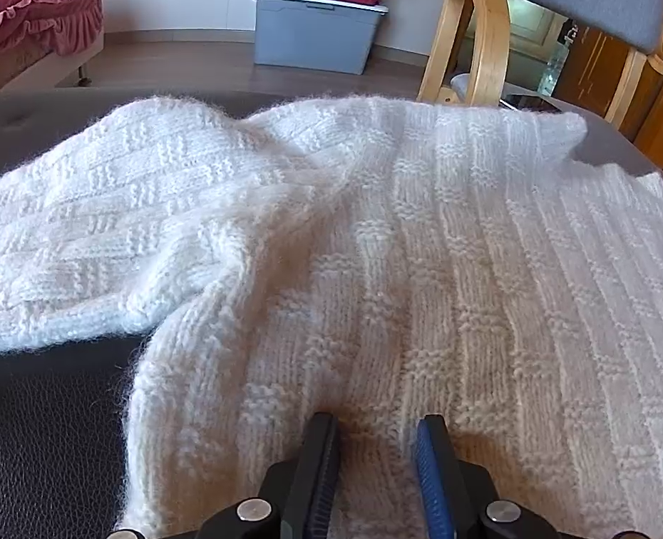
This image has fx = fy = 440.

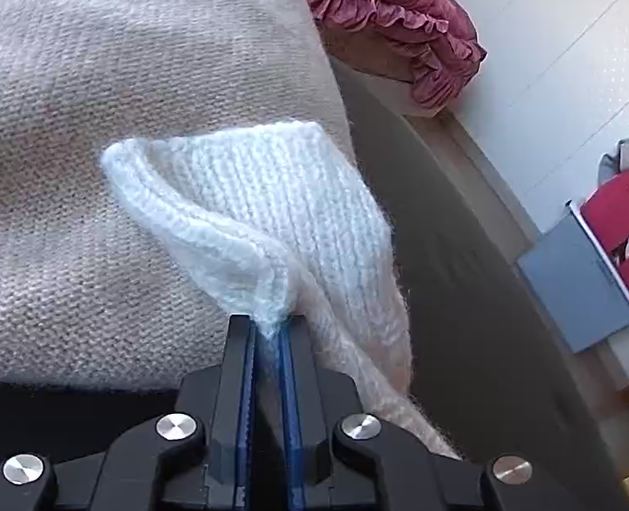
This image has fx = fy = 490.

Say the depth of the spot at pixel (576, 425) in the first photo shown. 11.5cm.
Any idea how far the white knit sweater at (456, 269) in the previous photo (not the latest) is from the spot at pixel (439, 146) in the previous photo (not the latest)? 8.3cm.
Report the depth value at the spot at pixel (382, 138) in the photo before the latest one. 20.9cm.
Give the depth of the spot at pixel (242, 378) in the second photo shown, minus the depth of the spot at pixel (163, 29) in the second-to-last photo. -195.2cm.
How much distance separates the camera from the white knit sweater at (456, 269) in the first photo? 16.1cm.
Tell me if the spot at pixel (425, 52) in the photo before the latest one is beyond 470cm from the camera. No.
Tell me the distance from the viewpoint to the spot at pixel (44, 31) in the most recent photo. 10.8cm.
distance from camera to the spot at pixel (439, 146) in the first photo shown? 21.4cm.
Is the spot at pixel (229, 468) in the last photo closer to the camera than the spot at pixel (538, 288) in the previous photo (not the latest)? Yes.
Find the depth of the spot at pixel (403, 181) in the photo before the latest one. 19.5cm.
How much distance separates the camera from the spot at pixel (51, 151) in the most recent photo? 10.8cm.
